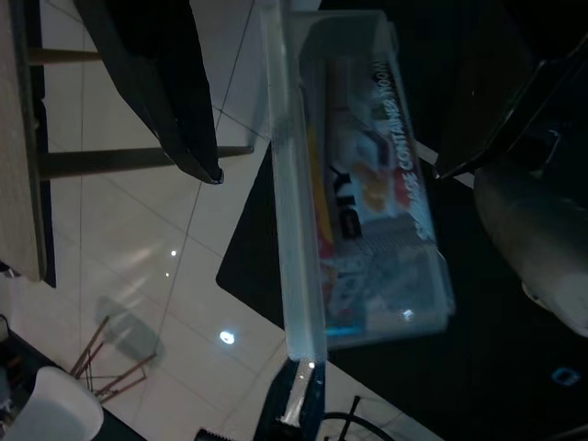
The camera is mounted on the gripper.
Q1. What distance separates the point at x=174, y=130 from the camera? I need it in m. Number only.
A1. 0.078

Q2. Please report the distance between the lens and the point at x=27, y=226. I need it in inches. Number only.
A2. 20.7

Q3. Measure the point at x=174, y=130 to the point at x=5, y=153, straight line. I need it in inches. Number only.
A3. 20.7

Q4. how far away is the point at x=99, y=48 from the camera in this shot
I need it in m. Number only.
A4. 0.063

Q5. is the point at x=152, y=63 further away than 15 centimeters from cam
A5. no

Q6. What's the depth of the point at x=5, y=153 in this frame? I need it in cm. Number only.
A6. 46.6

